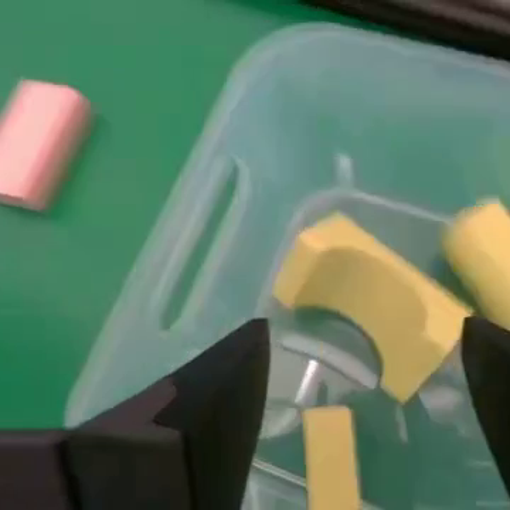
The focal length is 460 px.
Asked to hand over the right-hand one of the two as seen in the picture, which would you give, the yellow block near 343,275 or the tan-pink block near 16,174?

the yellow block

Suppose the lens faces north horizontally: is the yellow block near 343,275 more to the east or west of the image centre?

east

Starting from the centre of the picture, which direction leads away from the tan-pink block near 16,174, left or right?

right

